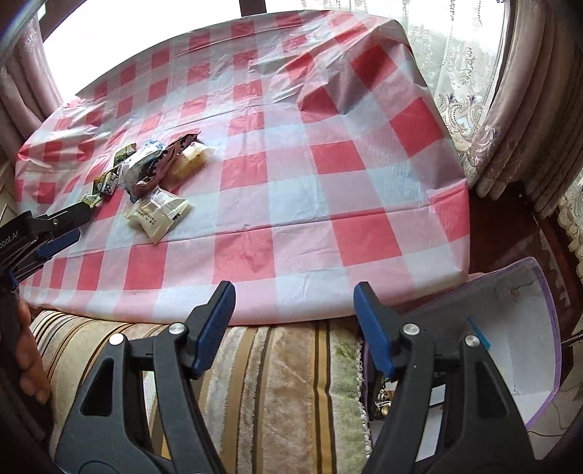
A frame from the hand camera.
Could you estimate how far point <353, 400> is from the camera? 0.12 meters or so.
Could you estimate how far the snacks seen at <157, 171> is from the camera? 0.24 meters or so.
Could you estimate how far point <388, 191> is from the camera? 0.22 meters or so.
Could you estimate how far point <129, 200> is from the camera? 0.25 meters or so.
